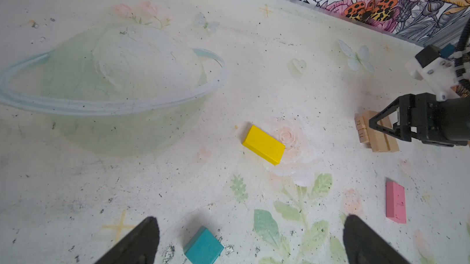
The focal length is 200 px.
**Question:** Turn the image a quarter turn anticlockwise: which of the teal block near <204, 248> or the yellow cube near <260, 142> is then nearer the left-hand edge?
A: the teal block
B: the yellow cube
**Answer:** B

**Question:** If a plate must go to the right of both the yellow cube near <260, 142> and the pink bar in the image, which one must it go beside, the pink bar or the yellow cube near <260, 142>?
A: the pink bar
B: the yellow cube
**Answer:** A

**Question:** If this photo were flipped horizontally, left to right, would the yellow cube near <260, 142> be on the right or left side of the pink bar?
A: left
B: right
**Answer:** B

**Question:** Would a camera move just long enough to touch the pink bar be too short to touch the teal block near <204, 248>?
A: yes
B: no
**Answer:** B

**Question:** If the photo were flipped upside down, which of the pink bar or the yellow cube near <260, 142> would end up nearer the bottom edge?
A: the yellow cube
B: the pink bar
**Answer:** A

